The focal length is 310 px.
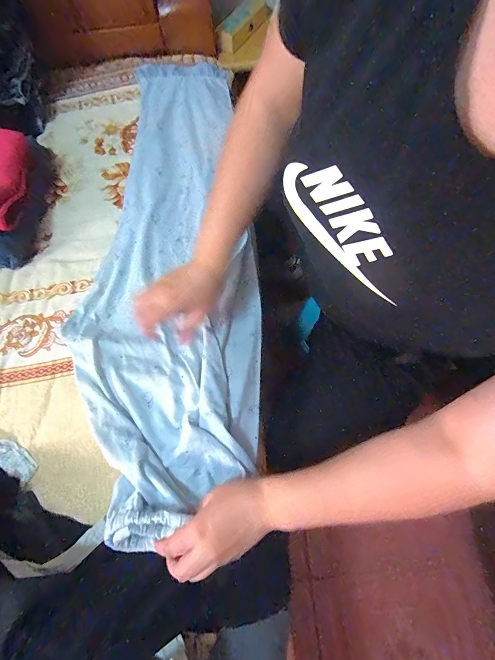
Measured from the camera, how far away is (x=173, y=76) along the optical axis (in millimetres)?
693

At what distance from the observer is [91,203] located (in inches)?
23.64

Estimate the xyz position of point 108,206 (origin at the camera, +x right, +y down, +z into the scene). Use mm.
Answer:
(-266, -235, 594)

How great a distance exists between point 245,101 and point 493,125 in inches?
10.26

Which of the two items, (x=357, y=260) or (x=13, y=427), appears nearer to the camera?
(x=357, y=260)

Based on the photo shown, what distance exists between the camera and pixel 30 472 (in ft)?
1.459

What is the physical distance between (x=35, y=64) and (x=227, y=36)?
0.462 m

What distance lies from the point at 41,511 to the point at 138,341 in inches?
10.24

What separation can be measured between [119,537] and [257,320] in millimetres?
348

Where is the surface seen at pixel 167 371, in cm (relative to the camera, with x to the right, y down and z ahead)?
(-11.7, 6.1, 45.5)

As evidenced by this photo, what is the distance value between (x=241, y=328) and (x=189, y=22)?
0.870m

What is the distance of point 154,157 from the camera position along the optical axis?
0.624m

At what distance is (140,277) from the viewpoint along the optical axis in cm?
52.1

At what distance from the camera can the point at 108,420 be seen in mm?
421

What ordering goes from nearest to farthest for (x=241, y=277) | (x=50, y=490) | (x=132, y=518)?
(x=132, y=518) < (x=50, y=490) < (x=241, y=277)

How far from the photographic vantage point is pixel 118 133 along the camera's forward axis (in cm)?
65.6

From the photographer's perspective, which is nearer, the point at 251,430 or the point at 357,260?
the point at 357,260

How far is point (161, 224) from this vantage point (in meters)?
0.563

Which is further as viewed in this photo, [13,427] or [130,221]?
[130,221]

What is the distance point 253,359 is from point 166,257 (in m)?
0.233

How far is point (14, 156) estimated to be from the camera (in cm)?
60.7

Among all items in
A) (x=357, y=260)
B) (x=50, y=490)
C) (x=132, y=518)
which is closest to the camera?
(x=357, y=260)

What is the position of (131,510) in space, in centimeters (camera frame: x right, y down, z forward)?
(-13.3, 20.7, 35.6)
